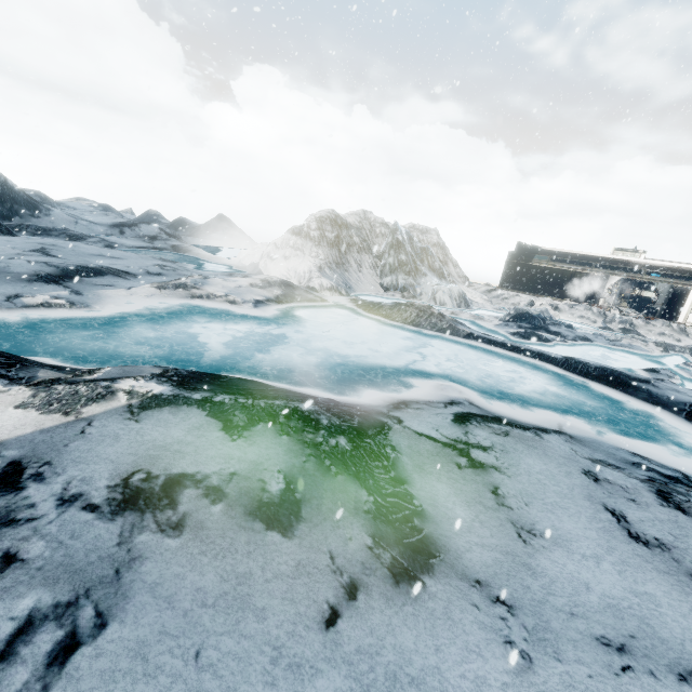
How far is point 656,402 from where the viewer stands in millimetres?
10125

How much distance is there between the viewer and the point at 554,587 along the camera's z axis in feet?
11.5

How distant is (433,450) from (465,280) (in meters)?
30.5

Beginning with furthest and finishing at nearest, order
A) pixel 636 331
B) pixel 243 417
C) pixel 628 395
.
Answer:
pixel 636 331 > pixel 628 395 > pixel 243 417

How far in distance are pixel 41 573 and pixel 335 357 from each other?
27.8 ft

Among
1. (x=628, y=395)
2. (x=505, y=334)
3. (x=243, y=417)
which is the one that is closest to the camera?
(x=243, y=417)

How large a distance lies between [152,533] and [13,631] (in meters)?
0.91

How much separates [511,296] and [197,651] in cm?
3178

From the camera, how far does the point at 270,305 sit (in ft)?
48.8

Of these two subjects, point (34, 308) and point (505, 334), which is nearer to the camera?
point (34, 308)

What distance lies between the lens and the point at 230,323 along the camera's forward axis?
12.1 metres

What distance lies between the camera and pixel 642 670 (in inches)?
111

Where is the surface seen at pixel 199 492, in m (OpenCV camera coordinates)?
(-1.43, 1.43, 3.38)

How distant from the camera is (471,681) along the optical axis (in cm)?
252

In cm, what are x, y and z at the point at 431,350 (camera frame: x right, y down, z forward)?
(325, 18, 1309)

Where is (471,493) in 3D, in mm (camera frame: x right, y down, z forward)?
(1761, 2063, 4836)

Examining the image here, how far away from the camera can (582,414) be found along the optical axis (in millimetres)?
9094

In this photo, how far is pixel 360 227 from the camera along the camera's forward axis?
29.2 m

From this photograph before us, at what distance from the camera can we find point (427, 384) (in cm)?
904

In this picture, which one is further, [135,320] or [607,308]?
[607,308]

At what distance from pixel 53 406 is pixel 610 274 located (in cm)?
3728

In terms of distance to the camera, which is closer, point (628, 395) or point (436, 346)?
point (628, 395)

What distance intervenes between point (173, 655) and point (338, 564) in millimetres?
1355
